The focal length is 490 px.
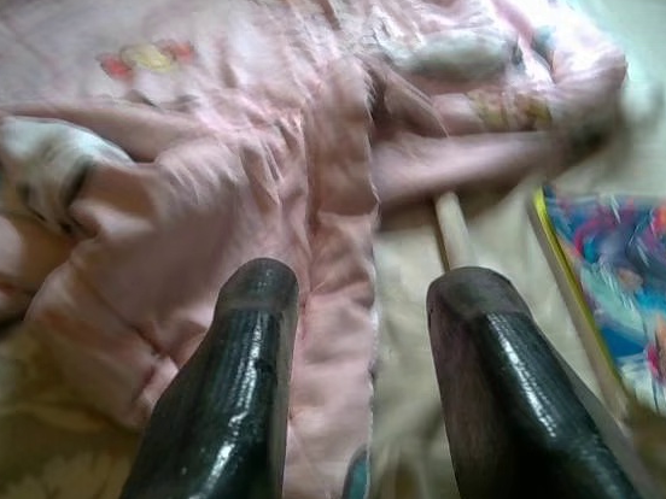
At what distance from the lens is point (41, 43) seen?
0.55m

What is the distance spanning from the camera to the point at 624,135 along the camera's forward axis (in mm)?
527

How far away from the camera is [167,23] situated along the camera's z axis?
660 mm

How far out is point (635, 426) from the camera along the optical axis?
28.8 cm

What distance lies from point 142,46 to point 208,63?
94 mm

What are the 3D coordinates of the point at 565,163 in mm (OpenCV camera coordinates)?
(229, -85, 483)

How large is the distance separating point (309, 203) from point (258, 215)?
0.139ft

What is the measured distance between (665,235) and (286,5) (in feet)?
2.01

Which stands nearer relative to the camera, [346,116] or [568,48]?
[346,116]

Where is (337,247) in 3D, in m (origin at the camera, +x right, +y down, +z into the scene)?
(0.002, -0.001, 0.347)

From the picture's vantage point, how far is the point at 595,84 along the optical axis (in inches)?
19.87

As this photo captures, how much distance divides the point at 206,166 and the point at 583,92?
391 millimetres

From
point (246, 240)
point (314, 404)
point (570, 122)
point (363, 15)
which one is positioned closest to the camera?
point (314, 404)

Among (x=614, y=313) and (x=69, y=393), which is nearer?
(x=69, y=393)

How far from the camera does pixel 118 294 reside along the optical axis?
0.856 ft

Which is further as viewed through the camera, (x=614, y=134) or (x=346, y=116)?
(x=614, y=134)

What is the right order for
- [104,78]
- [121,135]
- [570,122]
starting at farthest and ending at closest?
[104,78]
[570,122]
[121,135]

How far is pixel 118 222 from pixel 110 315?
51 millimetres

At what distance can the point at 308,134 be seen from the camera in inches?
15.59

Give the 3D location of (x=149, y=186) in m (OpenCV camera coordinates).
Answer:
(-0.103, -0.035, 0.270)

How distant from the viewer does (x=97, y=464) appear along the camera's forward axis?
0.28m

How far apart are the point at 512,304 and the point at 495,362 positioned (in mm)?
14

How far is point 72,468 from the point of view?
0.903 ft
